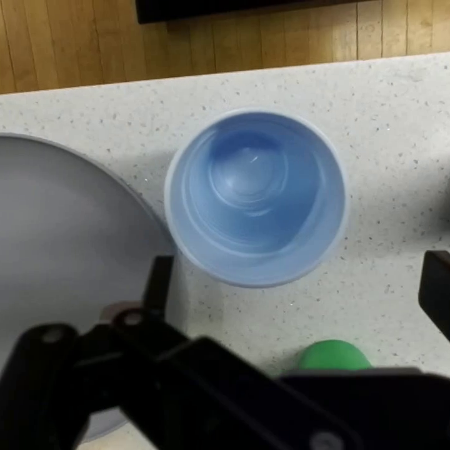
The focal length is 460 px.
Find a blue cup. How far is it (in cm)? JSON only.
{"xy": [257, 188], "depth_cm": 34.8}
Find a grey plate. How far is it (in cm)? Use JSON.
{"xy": [12, 239], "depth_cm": 36.4}
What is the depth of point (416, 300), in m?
0.363
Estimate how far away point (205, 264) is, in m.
0.241
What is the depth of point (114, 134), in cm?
34.4
